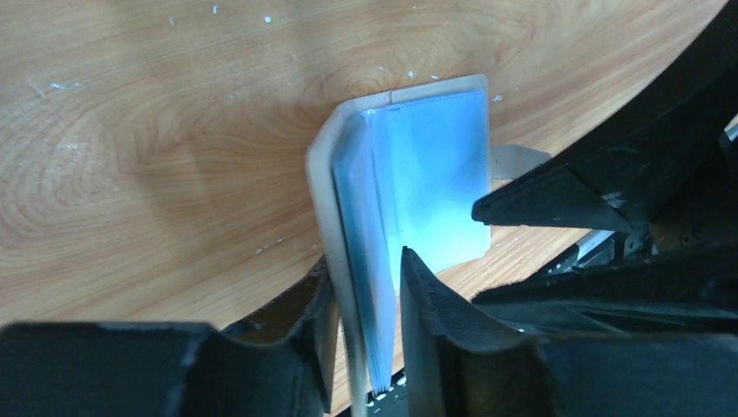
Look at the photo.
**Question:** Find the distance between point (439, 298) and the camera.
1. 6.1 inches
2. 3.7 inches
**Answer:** 2.

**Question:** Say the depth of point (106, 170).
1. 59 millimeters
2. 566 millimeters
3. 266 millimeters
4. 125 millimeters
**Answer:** 4.

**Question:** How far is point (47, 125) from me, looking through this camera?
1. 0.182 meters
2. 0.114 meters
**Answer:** 2.

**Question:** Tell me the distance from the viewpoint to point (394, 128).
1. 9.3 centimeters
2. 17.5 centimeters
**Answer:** 2.

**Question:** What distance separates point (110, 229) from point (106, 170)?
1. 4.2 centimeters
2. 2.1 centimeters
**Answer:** 2.

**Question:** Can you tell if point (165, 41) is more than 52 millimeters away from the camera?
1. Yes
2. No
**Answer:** 1.

